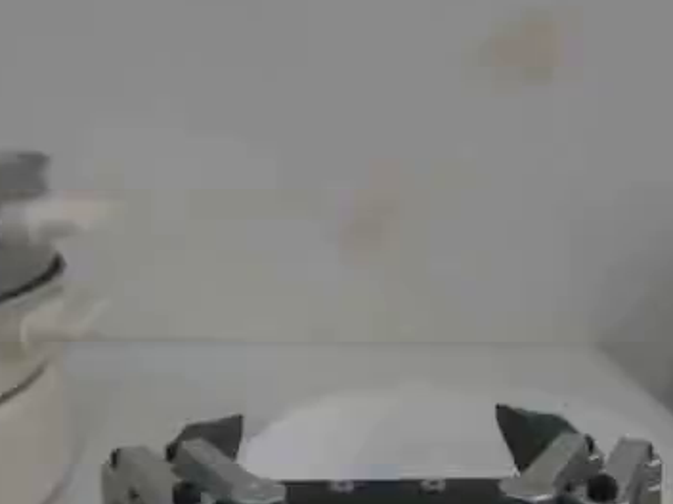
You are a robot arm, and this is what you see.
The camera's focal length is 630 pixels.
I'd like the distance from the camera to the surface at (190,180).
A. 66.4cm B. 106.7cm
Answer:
A
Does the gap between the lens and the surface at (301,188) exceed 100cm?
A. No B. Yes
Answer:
A
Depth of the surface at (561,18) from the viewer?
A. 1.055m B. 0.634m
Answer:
B
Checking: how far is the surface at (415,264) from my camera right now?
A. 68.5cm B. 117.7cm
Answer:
A
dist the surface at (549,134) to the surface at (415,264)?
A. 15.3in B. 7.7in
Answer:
B
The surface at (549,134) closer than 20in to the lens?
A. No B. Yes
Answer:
A
